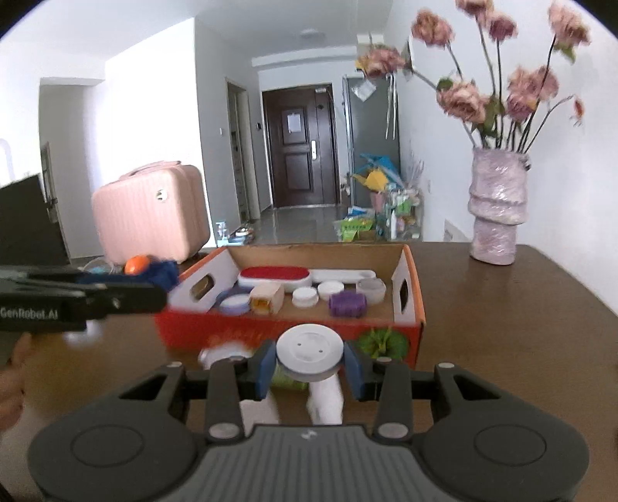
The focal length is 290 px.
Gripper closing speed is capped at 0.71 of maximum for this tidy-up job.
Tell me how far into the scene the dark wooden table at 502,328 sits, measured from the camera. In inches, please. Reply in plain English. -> That's 13.1 inches.
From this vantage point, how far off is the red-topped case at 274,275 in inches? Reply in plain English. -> Looks like 18.8 inches.
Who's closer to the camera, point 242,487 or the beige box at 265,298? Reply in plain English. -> Point 242,487 is nearer.
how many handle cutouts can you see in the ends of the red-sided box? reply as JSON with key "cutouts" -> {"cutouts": 2}
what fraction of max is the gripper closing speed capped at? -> The closing speed is capped at 0.71 of maximum.
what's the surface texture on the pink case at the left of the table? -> It has raised parallel ridges along its shell.
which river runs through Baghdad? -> the Tigris
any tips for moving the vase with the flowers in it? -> grip the vase body, keep it upright
